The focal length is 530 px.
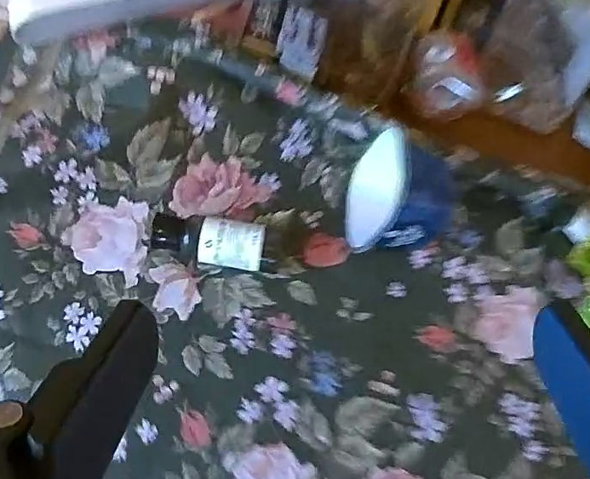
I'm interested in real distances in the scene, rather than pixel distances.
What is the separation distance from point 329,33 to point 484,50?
5.65 inches

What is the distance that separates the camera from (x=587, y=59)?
34.1 centimetres

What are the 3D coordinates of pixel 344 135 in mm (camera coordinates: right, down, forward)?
(33, -69, 344)

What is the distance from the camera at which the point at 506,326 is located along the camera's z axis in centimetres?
30.4

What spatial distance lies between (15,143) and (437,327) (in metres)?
0.280

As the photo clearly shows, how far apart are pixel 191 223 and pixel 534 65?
0.278 meters

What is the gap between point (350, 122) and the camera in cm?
32.0

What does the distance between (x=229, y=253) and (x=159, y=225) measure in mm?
49

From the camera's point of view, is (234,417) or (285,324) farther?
(285,324)

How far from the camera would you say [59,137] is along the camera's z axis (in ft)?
0.969

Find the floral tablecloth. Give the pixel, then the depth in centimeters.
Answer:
[361,436], 26.5 centimeters

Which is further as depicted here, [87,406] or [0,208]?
[0,208]

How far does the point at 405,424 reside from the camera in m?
0.270

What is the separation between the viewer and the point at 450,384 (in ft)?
0.930

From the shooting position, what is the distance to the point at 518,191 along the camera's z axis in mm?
331

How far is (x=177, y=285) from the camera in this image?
29.4cm

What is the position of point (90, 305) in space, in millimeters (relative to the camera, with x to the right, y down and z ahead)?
(-116, 40, 280)
